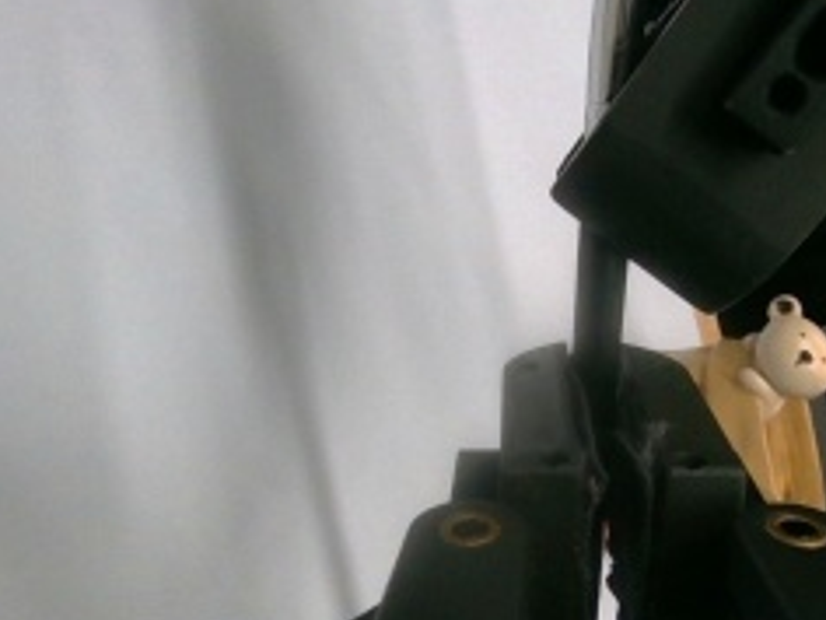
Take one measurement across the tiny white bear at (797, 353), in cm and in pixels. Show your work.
Physical span ≈ 2.9 cm
Edge pixels: (757, 394), (821, 329)
Span in pixels = √((821 − 757)² + (394 − 329)²) = 91 px
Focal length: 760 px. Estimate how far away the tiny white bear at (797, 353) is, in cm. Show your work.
Depth = focal length × physical span ÷ span in pixels = 760 × 2.9 ÷ 91 = 24.2 cm
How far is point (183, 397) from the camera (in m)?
0.172
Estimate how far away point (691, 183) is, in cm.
7.3
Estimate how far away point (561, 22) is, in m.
0.378
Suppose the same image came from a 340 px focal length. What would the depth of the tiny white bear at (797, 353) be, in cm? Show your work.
Depth = focal length × physical span ÷ span in pixels = 340 × 2.9 ÷ 91 = 10.8 cm
